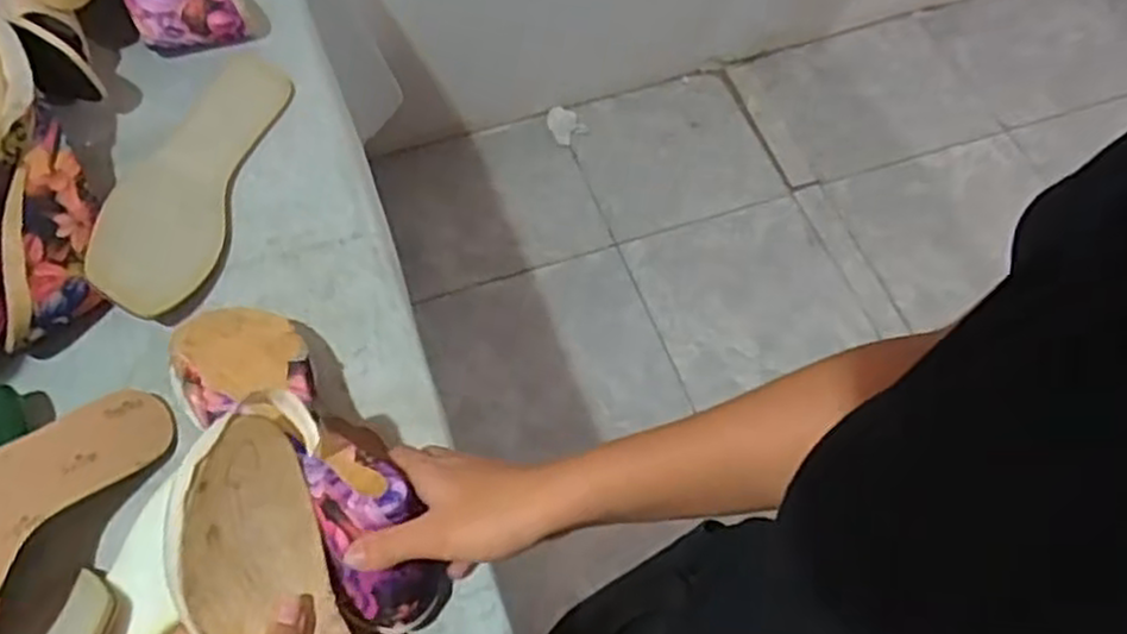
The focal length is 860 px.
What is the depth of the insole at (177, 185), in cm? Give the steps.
Edge pixels: (252, 55), (123, 311)
Real span ≈ 21.3 cm
Span in pixels = √((252 - 123)² + (311 - 55)²) = 287 px
Depth = focal length × real span / span in pixels = 860 × 21.3 / 287 = 63.8 cm
